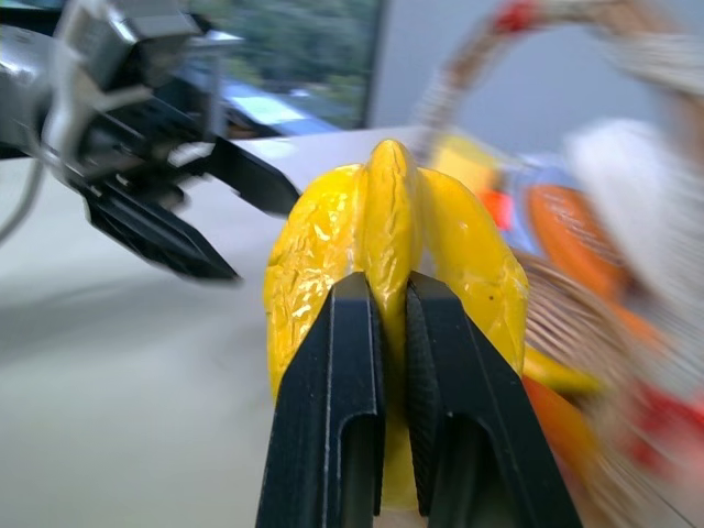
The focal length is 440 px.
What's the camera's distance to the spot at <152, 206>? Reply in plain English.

The camera is 19.8 cm from the spot at <152, 206>.

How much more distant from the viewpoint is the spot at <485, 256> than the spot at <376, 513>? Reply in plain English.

Around 5.1 cm, I think.

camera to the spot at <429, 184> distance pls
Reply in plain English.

I'd say 12.9 cm.

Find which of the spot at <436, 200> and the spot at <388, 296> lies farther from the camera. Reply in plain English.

The more distant is the spot at <436, 200>.

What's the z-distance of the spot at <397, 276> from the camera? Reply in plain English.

I'd say 8.8 cm.

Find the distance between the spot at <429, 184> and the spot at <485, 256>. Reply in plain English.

I get 2.7 cm.

